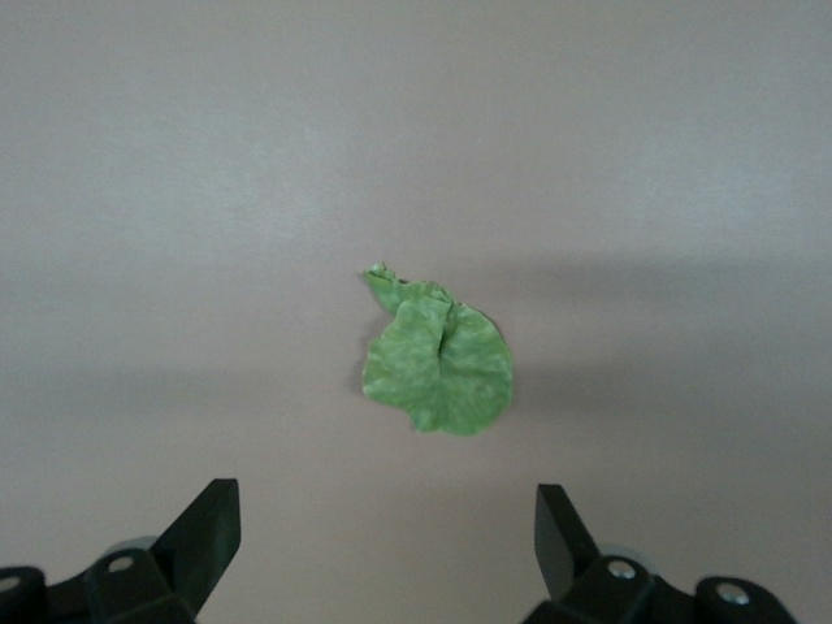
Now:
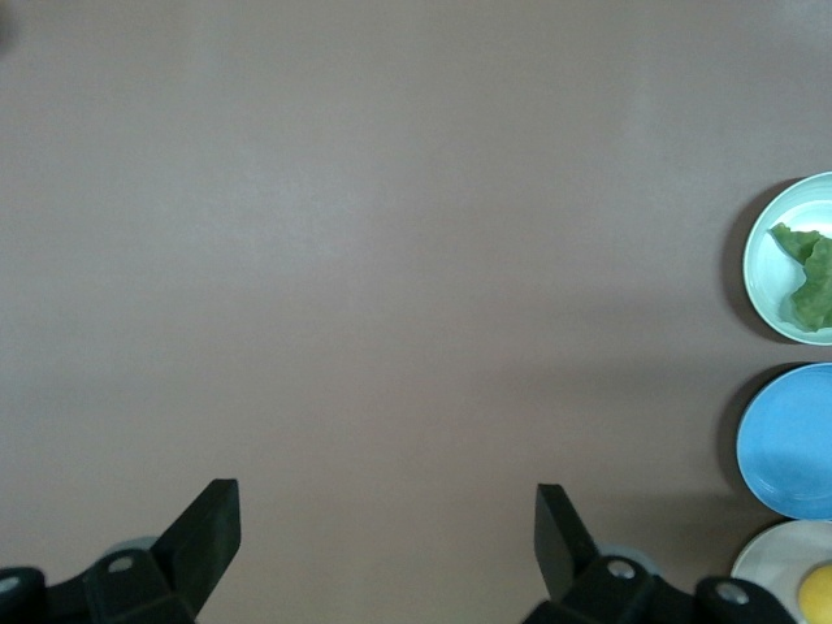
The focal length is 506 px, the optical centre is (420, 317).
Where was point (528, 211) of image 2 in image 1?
[613, 168]
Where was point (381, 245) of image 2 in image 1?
[365, 216]
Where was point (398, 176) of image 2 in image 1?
[397, 98]
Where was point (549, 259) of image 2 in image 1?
[641, 250]
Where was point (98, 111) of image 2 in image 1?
out of view
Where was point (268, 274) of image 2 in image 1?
[173, 260]
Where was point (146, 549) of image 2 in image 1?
on the gripper
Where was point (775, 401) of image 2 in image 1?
out of view
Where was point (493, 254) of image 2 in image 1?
[550, 238]
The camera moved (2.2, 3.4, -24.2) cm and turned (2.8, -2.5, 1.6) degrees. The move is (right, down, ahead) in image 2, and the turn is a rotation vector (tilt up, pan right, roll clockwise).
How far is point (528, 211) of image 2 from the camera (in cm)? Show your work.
In image 1: (613, 168)
Lens distortion: small
Without the rotation = (613, 168) rotated by (-2.8, 2.5, -1.6) degrees = (632, 187)
Disparity in x = 632 - 528 = 104 px
Pixels from centre = 632 - 420 = 212 px
Depth = (focal length * move right - pixels from centre * move ahead) / disparity = (506 * 2.2 - 212 * (-24.2)) / 104 = (1113.2 - (-5130.4)) / 104 = 6243.6 / 104 = 60.0 cm
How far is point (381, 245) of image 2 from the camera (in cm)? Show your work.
In image 1: (365, 216)
Lens distortion: small
Without the rotation = (365, 216) rotated by (-2.8, 2.5, -1.6) degrees = (385, 243)
Disparity in x = 385 - 381 = 4 px, too small to triangulate
Depth by eye ~ 60.8 cm
